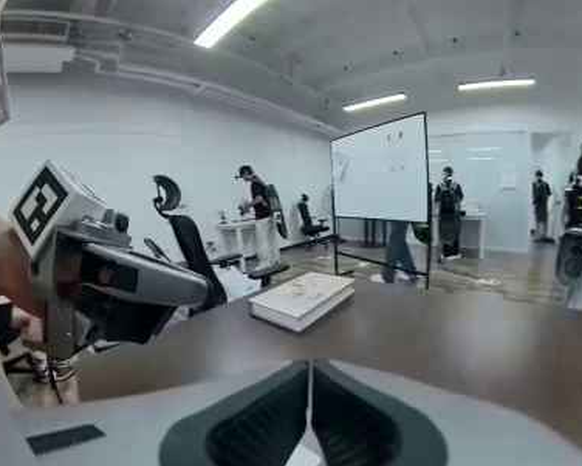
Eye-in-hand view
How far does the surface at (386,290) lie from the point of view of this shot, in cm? The camera is 65.3 centimeters from the surface at (386,290).
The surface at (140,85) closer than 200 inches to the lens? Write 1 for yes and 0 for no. 1
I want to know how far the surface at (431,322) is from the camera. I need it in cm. It's about 44.7 centimeters away.
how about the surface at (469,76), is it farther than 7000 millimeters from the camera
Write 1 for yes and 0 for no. 0
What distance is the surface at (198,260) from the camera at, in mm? I'd estimate 1076 millimeters.
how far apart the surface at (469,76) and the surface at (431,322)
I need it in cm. Looks like 550.6 centimeters.
